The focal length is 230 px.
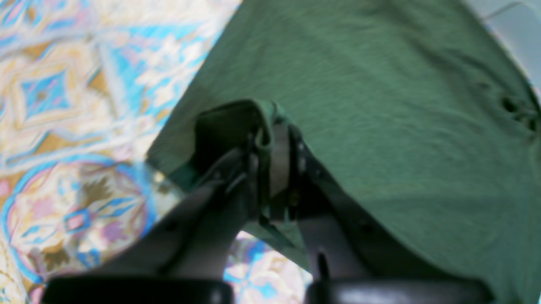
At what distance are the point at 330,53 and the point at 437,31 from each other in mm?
202

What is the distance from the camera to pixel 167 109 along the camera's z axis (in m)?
0.181

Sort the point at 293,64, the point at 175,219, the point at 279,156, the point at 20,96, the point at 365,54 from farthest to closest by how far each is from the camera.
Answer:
the point at 365,54 → the point at 293,64 → the point at 20,96 → the point at 279,156 → the point at 175,219

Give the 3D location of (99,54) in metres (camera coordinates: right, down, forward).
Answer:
(-0.131, -0.074, 0.169)

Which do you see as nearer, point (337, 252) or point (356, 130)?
point (337, 252)

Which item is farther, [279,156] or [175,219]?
[279,156]

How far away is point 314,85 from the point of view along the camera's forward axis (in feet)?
0.780

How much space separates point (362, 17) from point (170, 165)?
0.905ft

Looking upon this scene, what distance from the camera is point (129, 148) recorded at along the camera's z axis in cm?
16.6

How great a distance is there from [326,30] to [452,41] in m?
0.223

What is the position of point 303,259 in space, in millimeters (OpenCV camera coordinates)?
(25, 91, 199)

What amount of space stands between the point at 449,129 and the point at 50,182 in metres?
0.412

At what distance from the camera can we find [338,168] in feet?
0.763

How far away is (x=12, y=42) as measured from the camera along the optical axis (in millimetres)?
151

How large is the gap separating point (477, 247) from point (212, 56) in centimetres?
37.9

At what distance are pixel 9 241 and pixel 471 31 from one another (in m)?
0.579

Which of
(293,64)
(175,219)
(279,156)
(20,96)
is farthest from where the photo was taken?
(293,64)

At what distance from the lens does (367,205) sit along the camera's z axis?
0.236m

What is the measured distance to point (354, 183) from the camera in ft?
0.773

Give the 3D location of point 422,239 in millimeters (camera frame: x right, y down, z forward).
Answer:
(166, 96, 257)

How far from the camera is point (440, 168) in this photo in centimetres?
28.7

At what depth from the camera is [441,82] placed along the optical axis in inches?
12.30

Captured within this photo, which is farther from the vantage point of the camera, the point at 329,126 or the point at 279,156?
the point at 329,126
